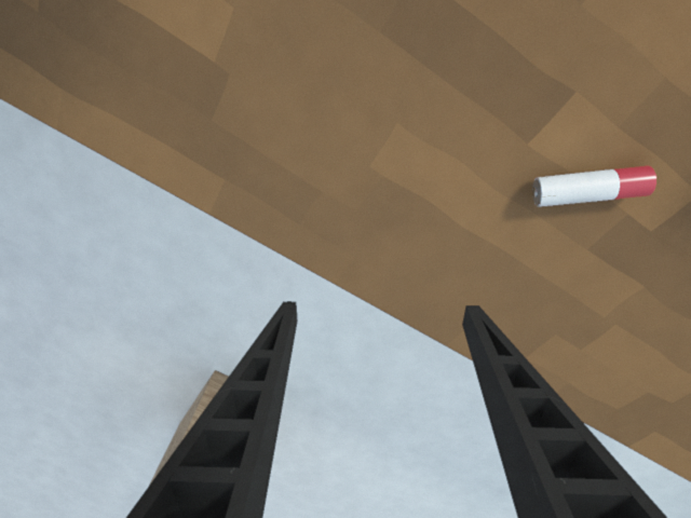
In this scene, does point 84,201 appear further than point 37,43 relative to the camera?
Yes

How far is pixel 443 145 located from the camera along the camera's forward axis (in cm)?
19.8

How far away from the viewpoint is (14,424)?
1.53 meters

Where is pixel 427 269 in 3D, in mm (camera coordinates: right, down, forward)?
(48, 6, 237)

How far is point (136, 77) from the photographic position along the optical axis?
19.3 cm

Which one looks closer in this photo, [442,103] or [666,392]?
[442,103]

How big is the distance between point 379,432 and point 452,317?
123.2cm

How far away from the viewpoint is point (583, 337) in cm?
25.4

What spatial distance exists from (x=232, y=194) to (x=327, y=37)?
94 millimetres

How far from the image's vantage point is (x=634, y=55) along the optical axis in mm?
171

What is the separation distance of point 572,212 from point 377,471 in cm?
150.7

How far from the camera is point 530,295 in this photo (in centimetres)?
24.0

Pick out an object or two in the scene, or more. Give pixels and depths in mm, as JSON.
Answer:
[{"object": "battery", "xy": [594, 186], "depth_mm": 188}]

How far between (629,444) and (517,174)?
246 millimetres

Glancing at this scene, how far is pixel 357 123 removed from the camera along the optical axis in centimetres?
19.6

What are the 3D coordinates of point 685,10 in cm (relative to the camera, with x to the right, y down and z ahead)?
(13.6, -9.9, 16.1)

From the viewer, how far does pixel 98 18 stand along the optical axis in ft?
0.59

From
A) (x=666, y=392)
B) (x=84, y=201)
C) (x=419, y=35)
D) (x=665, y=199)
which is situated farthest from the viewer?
(x=84, y=201)
